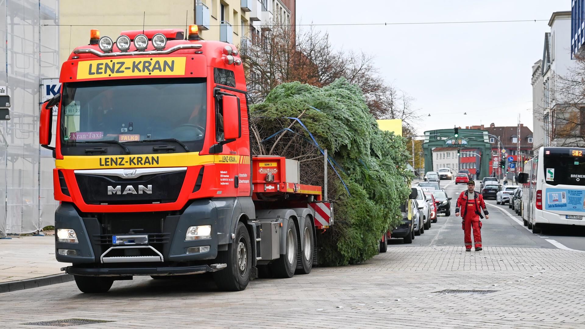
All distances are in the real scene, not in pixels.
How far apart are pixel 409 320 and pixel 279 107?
7492mm

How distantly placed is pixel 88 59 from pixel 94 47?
344 millimetres

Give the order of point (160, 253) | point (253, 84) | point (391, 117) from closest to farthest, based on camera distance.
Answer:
point (160, 253) → point (253, 84) → point (391, 117)

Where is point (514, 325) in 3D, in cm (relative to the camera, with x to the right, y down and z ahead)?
(211, 154, 759)

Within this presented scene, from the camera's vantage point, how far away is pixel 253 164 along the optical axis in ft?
41.2

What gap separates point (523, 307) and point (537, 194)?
770 inches

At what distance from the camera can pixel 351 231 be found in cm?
1498

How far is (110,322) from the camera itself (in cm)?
810

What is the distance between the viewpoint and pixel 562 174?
27.2 m

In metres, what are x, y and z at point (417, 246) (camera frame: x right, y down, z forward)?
(3.41, 2.25, 21.73)

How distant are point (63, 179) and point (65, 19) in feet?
102

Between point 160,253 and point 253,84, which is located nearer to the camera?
point 160,253

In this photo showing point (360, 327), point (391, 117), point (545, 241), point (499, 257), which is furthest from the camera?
point (391, 117)

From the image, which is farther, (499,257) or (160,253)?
(499,257)

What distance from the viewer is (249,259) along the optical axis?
454 inches

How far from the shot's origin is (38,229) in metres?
25.1

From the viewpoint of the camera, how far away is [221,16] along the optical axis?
146ft

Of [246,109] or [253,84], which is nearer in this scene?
[246,109]

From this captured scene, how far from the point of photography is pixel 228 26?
42.8 meters

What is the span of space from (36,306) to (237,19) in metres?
38.4

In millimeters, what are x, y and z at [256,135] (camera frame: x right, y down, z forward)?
(-665, -530, 14680)

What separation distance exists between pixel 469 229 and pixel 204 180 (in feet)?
35.0

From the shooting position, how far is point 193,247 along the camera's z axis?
10.3 meters
